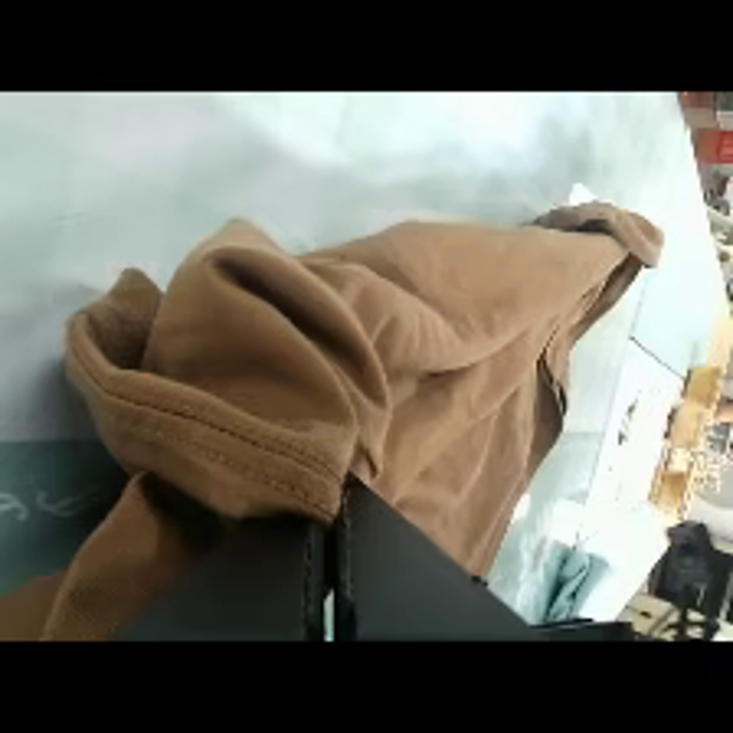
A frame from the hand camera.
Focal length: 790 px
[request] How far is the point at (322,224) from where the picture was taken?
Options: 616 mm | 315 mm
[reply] 315 mm
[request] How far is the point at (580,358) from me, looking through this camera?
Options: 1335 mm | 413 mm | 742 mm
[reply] 742 mm
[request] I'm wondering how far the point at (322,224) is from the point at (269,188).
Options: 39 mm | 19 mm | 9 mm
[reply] 39 mm
